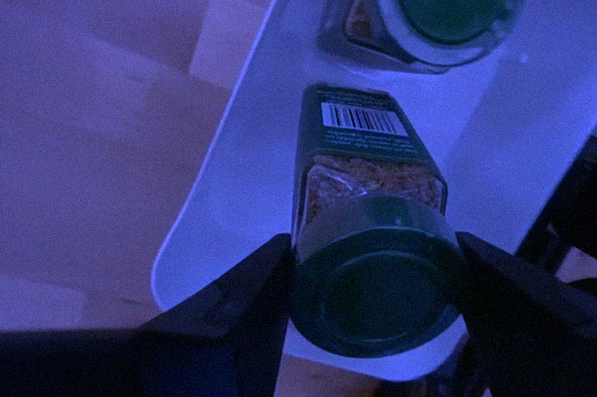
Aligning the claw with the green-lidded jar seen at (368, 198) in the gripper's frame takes 0.2 inches left and 0.8 inches up.
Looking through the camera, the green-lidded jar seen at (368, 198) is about 3.7 inches away.
